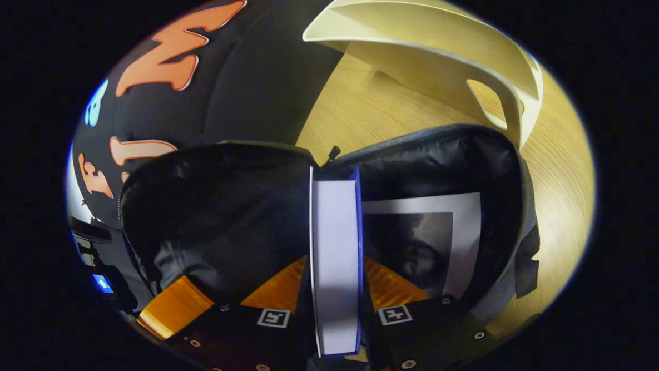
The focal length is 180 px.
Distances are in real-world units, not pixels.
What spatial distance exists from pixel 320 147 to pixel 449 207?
1.201 feet

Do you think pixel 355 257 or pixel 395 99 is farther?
pixel 395 99

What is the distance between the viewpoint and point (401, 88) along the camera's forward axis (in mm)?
252

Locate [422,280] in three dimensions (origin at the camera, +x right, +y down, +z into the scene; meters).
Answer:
(0.105, 0.119, 0.152)

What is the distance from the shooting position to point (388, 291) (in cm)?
8.6

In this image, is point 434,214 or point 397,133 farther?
point 397,133

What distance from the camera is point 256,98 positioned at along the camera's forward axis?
0.420m

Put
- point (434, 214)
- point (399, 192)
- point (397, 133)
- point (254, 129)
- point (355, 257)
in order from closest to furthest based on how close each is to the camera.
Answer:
point (355, 257) → point (434, 214) → point (399, 192) → point (397, 133) → point (254, 129)

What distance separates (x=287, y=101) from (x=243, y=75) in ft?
0.575

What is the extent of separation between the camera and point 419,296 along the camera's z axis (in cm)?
7.2

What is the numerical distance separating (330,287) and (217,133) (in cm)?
53.2

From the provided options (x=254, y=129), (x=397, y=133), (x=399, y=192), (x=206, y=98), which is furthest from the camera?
(x=254, y=129)

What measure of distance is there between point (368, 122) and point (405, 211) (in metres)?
0.210

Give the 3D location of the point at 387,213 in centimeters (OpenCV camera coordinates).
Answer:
(7.1, 3.9, 20.8)

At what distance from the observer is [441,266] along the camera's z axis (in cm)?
13.9

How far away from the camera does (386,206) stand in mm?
211

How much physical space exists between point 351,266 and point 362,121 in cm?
30.4

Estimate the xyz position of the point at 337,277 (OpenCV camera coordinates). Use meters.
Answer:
(0.006, 0.073, 0.109)

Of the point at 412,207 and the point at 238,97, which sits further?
the point at 238,97

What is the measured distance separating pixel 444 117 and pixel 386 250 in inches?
8.59

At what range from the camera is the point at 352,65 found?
36.3 cm

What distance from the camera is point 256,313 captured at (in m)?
0.059

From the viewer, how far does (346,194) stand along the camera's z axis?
133mm
